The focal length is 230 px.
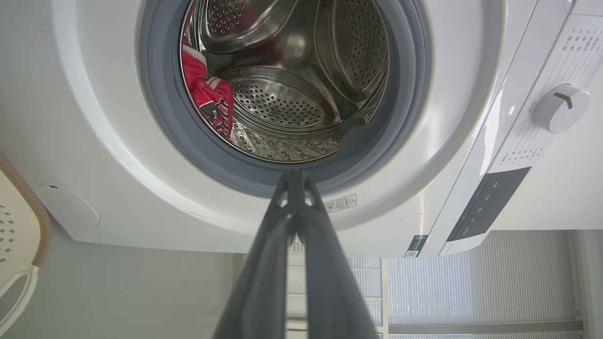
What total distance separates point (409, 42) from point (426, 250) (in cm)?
36.4

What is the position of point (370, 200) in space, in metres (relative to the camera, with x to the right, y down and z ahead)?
(0.118, 0.063, 0.379)

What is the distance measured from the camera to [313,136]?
28.83 inches

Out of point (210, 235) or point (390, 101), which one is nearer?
point (390, 101)

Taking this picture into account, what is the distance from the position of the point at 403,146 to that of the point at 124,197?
17.46 inches

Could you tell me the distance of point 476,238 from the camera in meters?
0.418

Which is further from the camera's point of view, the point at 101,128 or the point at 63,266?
the point at 63,266

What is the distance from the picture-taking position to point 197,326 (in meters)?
1.068

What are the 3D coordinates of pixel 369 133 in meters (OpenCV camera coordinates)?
(0.104, -0.044, 0.345)

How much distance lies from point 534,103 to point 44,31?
57.0 centimetres

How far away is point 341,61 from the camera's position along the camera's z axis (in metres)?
0.608

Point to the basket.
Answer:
(17, 221)

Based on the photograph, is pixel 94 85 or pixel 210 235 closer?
pixel 94 85

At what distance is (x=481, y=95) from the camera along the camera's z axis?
0.261m

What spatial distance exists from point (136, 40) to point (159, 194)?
223 millimetres

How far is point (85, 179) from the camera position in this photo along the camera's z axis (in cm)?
35.9

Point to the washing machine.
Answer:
(94,117)

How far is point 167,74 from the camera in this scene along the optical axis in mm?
295

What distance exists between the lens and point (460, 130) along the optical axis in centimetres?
28.9
